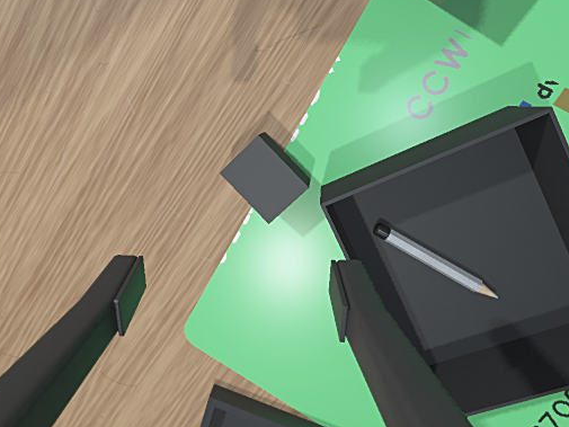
> Checking alignment with the pencil near 432,259: does the arm go left or right? Return JSON.
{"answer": "right"}
> teleop check: sideways distance from claw to the bin near 498,237, in inches? Return JSON. Use signs: + is right.
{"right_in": 6.2}
> Forward gap along the tool axis between gripper tips and the pencil near 432,259, in inches? Return JSON.
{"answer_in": 4.2}
> How much do the fingers need to go left or right to get in line with the block near 266,177, in inches? Return JSON. Use signs: + is right.
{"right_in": 0.4}
> How far do I shift left or right to line up with the spot at pixel 77,185, in inches? Return JSON. Use signs: + is right.
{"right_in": -5.3}
